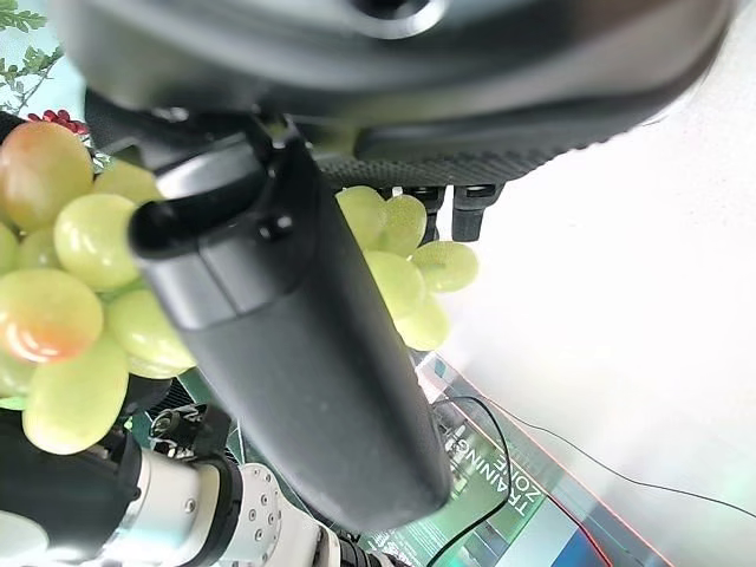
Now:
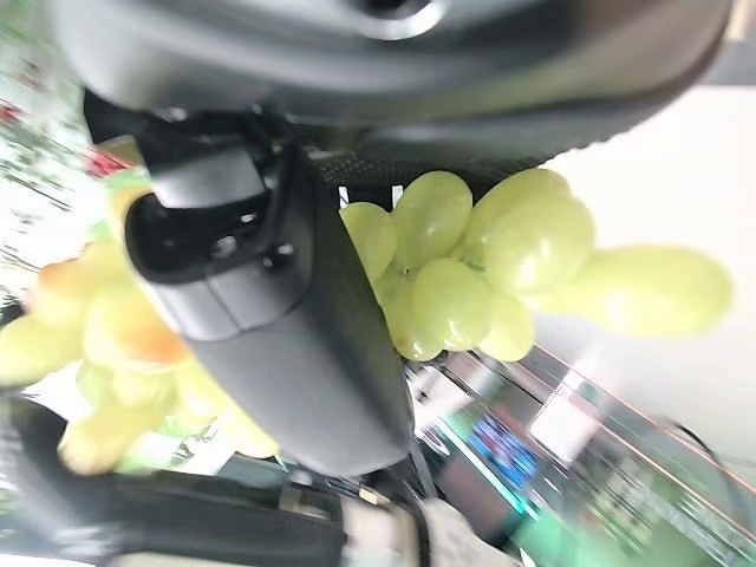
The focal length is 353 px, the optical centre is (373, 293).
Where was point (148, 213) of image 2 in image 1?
on the gripper
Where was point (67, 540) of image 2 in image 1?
out of view
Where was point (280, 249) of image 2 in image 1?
moved
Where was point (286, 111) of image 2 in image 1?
on the gripper
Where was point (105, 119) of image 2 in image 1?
on the gripper
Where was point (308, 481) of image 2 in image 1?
hidden
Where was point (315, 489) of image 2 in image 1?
hidden
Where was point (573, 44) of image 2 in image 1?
on the gripper
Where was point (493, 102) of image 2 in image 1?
on the gripper
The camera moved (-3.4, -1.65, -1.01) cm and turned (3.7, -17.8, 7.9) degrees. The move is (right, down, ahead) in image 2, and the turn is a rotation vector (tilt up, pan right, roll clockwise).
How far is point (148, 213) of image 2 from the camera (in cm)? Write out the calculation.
Same point in image 1: it moves with the camera, so can't triangulate
Depth by eye ≈ 5.3 cm
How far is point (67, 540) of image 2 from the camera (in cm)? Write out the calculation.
Same point in image 1: out of view, so can't triangulate
Depth by eye ≈ 12.2 cm
